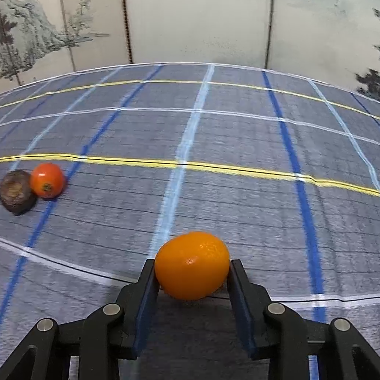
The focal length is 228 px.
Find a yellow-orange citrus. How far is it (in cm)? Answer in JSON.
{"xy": [192, 265], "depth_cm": 9.9}
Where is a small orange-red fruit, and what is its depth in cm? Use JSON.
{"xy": [47, 179], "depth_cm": 15.9}
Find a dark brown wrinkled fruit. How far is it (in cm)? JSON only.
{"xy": [17, 192], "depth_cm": 15.5}
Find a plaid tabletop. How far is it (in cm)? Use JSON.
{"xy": [268, 134], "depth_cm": 22.9}
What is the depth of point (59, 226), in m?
0.157
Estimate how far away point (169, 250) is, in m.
0.106
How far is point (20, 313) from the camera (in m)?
0.110
